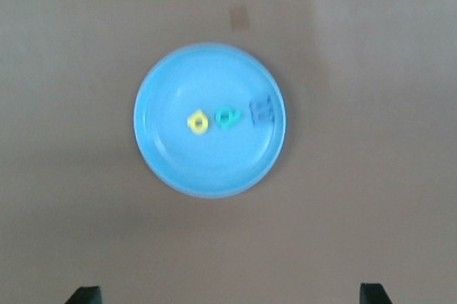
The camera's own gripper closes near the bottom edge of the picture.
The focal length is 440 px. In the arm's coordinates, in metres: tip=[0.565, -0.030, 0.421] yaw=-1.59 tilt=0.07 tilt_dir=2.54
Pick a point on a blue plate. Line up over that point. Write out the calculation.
Blue plate: at (210, 118)
Going straight down, the gripper lands at: (264, 129)
Offset right in the picture ≈ -0.072 m
Offset up in the picture ≈ 0.016 m
Picture right, in the arm's axes = (cos(yaw), sin(yaw)) = (cos(-1.59), sin(-1.59)) = (-0.019, -1.000)
Picture up, in the arm's axes = (-sin(yaw), cos(yaw)) = (1.000, -0.019)
Move = offset right × picture right + offset up × picture up = -0.072 × (-0.019, -1.000) + 0.016 × (1.000, -0.019) = (0.017, 0.072) m
Target = tip + move = (0.565, -0.030) + (0.017, 0.072) = (0.582, 0.042) m
Distance to move = √(0.017² + 0.072²) = 0.074 m
Lined up before moving (within 0.02 m)? 0.074 ≥ 0.02, so no
